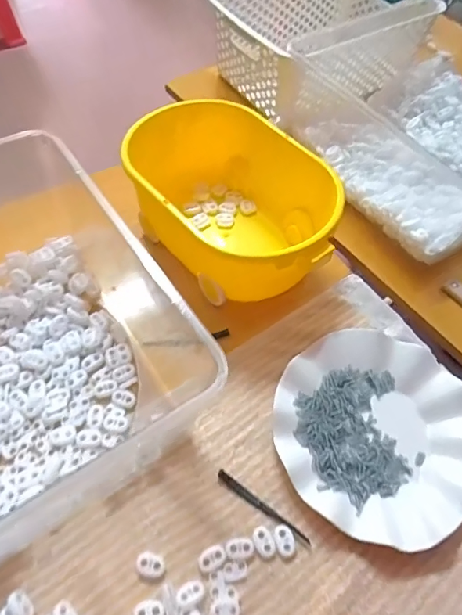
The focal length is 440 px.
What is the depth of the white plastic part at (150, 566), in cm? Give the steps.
Edges: (135, 565), (165, 565)
True span parallel to the image plane ~ 2.3 cm
Apparent span = 165 - 135 = 30 px
Distance = focal length * true span / apparent span = 440 * 2.3 / 30 = 33.7 cm
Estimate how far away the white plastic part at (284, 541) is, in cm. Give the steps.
Edges: (280, 524), (289, 558)
True span parallel to the image plane ~ 2.8 cm
Apparent span = sqrt((289 - 280)**2 + (558 - 524)**2) = 35 px
Distance = focal length * true span / apparent span = 440 * 2.8 / 35 = 35.2 cm
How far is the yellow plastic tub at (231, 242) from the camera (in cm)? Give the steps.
Edges: (148, 113), (305, 276)
True span parallel to the image plane ~ 24.6 cm
Apparent span = sqrt((305 - 148)**2 + (276 - 113)**2) = 226 px
Distance = focal length * true span / apparent span = 440 * 24.6 / 226 = 47.9 cm
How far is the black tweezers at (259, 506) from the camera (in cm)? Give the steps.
Edges: (217, 473), (311, 546)
True span parallel to the image plane ~ 9.9 cm
Apparent span = sqrt((311 - 217)**2 + (546 - 473)**2) = 119 px
Distance = focal length * true span / apparent span = 440 * 9.9 / 119 = 36.6 cm
